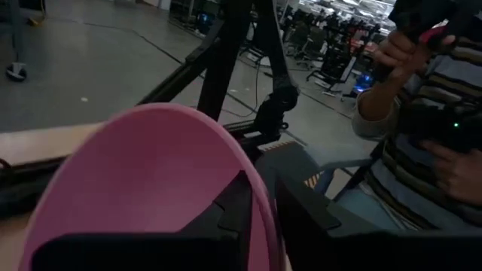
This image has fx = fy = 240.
end effector lateral offset to the bowl near <143, 187> ... 77 mm to the left
Own-frame vertical end effector shift toward the bowl near <143, 187> ... Down
